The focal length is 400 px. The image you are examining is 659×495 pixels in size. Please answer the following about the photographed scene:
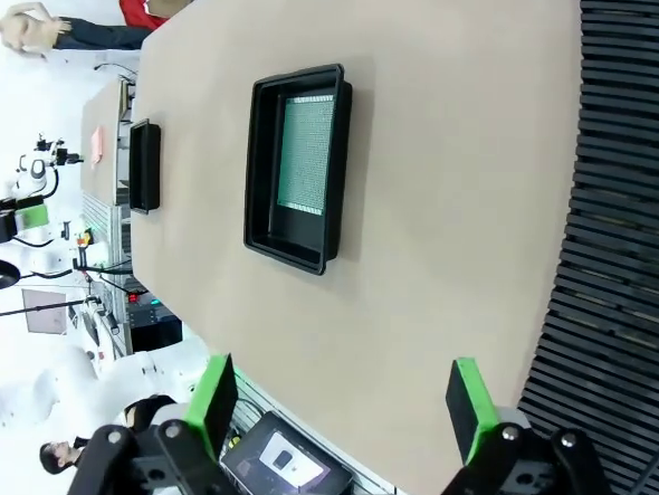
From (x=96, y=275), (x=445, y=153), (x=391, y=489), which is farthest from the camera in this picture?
(x=96, y=275)

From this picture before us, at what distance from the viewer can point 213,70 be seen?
1.798ft

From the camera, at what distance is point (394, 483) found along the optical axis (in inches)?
13.87

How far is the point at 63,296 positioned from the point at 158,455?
9.657ft

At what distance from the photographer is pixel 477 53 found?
0.852 ft

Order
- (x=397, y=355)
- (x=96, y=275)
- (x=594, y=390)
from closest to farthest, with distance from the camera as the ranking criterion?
(x=594, y=390), (x=397, y=355), (x=96, y=275)

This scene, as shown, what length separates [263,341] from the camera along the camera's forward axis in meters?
0.503

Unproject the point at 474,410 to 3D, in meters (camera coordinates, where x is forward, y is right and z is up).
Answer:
(0.100, 0.040, -0.045)

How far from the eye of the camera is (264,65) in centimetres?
45.2

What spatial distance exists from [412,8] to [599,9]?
0.164 meters

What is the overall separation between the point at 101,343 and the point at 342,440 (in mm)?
2038

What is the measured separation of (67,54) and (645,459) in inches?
151.89

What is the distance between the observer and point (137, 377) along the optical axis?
2.673 ft

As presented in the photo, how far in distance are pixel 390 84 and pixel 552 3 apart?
0.154 meters

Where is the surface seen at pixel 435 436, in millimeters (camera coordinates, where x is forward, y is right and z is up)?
(317, 92, -166)

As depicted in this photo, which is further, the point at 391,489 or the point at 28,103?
the point at 28,103

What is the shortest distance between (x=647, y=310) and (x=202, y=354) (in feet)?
3.061

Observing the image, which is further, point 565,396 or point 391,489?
point 391,489

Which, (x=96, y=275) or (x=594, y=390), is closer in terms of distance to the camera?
(x=594, y=390)

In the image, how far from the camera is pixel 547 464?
3.15 inches

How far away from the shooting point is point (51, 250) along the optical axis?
5.250ft

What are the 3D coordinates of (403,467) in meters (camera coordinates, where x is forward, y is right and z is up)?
(0.344, 0.072, -0.214)

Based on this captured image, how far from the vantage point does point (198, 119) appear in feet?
1.933
